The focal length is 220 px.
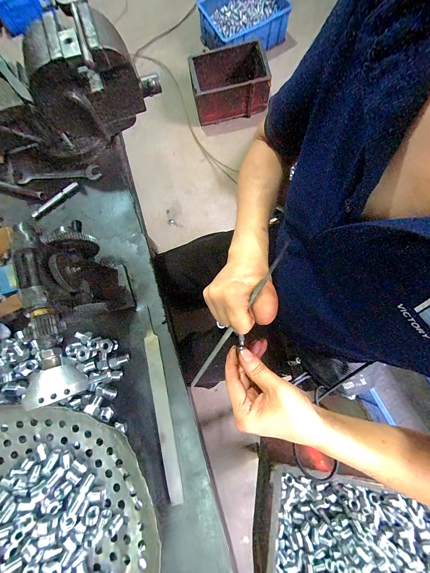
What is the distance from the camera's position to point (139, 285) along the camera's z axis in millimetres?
413

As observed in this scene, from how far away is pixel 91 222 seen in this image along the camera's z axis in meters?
0.44

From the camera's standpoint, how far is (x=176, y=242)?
107.2 centimetres

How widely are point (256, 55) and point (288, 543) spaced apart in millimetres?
1817

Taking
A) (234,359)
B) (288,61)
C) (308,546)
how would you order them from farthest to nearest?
(288,61)
(308,546)
(234,359)

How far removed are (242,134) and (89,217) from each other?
110.9cm

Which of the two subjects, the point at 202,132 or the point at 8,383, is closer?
the point at 8,383

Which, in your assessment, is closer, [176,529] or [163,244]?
[176,529]

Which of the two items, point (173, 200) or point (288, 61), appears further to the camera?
point (288, 61)

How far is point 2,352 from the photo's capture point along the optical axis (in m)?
0.38

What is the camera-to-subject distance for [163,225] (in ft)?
3.53

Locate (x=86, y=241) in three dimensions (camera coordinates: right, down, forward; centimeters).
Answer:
(-17.9, -6.3, 31.0)

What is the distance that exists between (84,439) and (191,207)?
3.265ft

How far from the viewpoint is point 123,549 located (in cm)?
29.1

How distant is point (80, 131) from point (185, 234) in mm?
664

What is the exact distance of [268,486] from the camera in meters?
0.39

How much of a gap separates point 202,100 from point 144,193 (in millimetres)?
530

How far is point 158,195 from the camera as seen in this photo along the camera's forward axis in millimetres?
1070

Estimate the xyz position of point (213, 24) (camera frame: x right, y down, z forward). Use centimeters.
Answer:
(-0.7, -135.8, 115.7)

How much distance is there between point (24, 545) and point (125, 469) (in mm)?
132

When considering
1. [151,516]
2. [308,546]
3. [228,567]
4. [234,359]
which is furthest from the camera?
[308,546]

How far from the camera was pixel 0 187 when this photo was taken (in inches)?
17.76

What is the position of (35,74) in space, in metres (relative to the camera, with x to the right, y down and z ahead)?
(-0.270, -0.318, 0.336)
